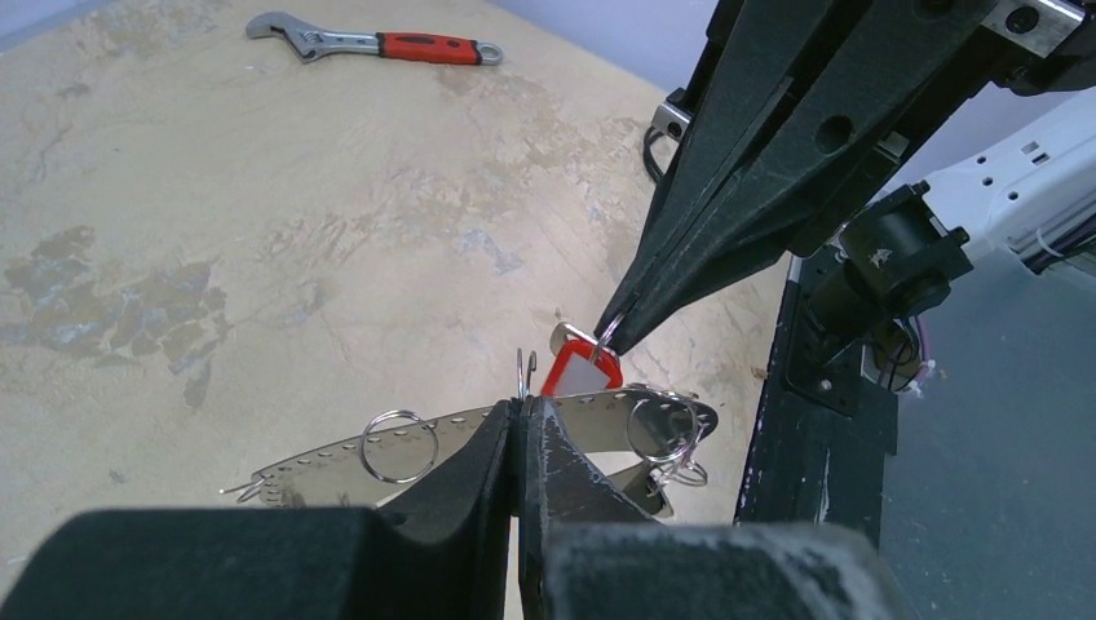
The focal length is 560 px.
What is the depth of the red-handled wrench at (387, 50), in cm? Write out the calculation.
True span ≈ 23.5 cm
Edges: (245, 30), (481, 64)
Apparent span = √((481 − 245)² + (64 − 30)²) = 238 px
Depth = focal length × true span ÷ apparent span = 560 × 23.5 ÷ 238 = 55.3 cm
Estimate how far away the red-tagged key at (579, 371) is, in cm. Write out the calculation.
True span ≈ 1.6 cm
Edges: (575, 339), (583, 392)
Apparent span = √((583 − 575)² + (392 − 339)²) = 54 px
Depth = focal length × true span ÷ apparent span = 560 × 1.6 ÷ 54 = 16.6 cm
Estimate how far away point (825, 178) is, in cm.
16.5
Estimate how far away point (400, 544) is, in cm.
4.1
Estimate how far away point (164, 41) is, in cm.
51.5
